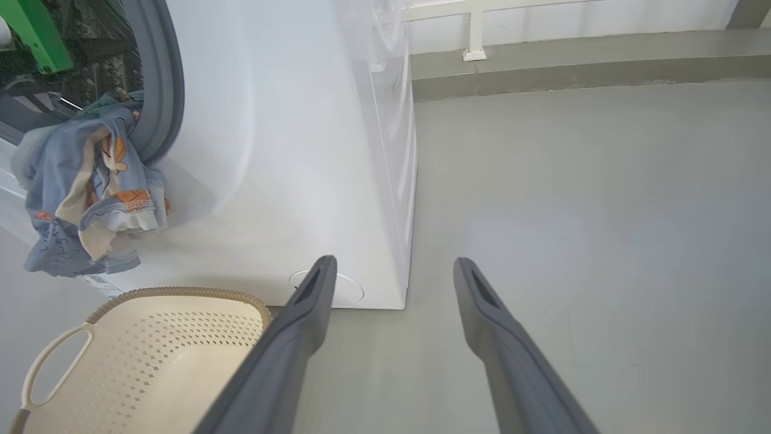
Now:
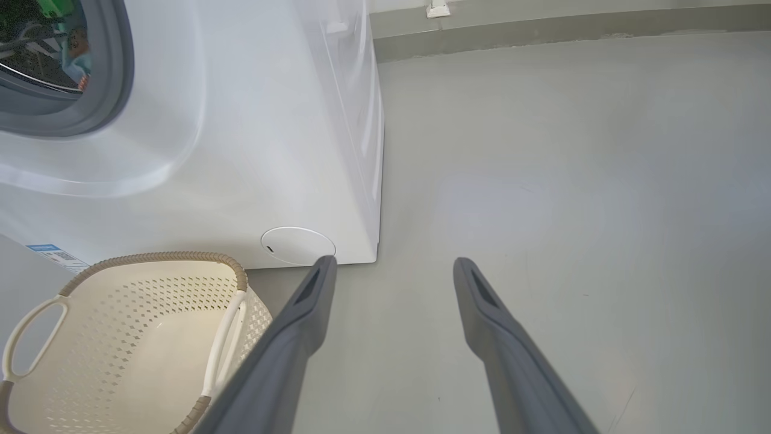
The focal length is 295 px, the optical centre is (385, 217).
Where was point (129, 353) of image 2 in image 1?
[146, 384]
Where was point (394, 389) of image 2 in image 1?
out of view
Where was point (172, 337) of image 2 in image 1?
[190, 372]
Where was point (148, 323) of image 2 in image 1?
[169, 354]
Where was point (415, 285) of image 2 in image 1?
[445, 339]
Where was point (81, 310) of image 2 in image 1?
[105, 338]
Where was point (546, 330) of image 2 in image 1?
[592, 404]
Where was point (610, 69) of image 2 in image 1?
[653, 115]
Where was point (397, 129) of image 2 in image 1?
[429, 169]
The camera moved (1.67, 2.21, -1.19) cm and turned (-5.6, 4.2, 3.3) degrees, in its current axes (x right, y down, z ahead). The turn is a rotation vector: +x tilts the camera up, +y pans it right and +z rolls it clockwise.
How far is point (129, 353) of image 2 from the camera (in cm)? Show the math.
Match in image 1: (146, 384)
Lens distortion: too large to triangulate
Depth ≈ 41.6 cm
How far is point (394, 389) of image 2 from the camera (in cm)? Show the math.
Match in image 1: out of view, so can't triangulate
Depth ≈ 35.4 cm
